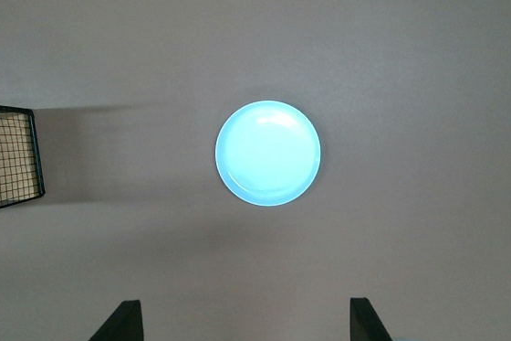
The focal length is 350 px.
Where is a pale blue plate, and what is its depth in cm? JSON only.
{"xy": [268, 143], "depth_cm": 63.0}
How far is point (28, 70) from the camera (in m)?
0.618
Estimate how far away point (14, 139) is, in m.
0.596
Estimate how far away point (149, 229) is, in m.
0.655
